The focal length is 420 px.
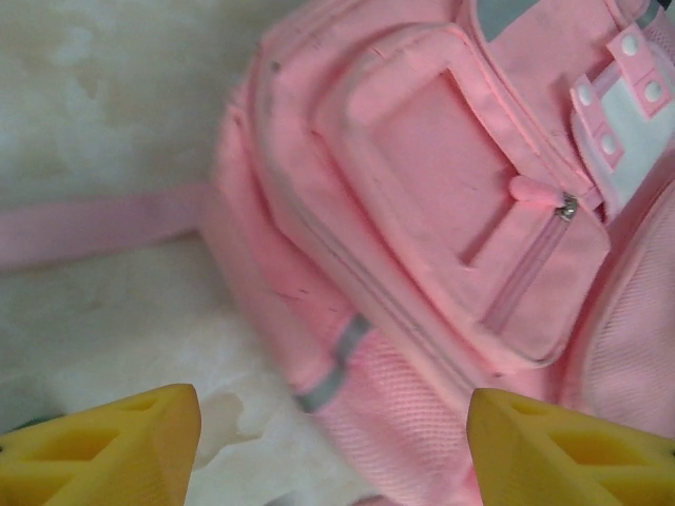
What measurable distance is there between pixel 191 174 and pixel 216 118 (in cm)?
3.7

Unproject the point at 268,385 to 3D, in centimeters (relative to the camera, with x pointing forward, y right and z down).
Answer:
(20.1, -3.0, 6.3)

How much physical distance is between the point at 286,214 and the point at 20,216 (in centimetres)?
12.4

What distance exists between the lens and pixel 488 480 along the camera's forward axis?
0.084 m

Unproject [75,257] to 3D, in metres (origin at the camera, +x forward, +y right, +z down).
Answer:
(0.188, -0.117, 0.001)

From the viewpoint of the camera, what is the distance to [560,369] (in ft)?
0.663

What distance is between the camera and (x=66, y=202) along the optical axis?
193mm

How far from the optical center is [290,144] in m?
0.165

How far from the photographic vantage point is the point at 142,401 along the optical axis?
0.270 feet

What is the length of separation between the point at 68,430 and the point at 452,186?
0.174 meters

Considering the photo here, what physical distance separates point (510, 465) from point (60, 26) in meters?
0.270

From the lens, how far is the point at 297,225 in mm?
165

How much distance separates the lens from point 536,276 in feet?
0.650

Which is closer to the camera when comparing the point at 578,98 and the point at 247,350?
the point at 247,350

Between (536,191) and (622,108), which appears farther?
(622,108)

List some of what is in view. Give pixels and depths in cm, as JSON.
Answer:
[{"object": "student bag", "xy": [422, 211], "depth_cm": 18.3}]

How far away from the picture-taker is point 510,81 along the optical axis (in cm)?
21.9

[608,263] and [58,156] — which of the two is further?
[608,263]
